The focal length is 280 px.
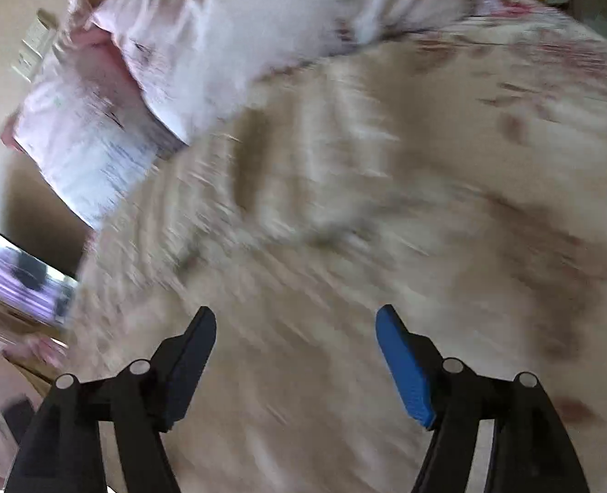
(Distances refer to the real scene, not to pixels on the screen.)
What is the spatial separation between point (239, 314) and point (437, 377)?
0.574 ft

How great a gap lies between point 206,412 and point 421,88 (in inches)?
14.75

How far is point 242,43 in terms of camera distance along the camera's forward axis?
28.7 centimetres

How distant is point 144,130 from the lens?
416mm

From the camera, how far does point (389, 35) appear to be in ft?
0.929

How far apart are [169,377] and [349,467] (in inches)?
5.13

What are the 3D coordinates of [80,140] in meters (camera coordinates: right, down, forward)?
(-0.434, -0.208, 0.393)

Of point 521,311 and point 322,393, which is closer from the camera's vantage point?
point 521,311

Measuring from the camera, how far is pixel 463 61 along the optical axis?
234 millimetres

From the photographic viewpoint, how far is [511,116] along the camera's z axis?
0.606ft

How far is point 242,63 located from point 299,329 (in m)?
0.333

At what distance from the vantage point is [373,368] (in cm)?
15.6

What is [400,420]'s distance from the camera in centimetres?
13.2

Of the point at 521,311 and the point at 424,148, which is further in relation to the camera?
the point at 424,148

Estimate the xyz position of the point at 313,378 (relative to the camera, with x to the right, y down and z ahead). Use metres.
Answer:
(0.007, 0.086, 0.170)

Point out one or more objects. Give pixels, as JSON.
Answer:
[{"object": "jacket", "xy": [297, 226]}]

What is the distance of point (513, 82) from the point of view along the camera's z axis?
0.193 m
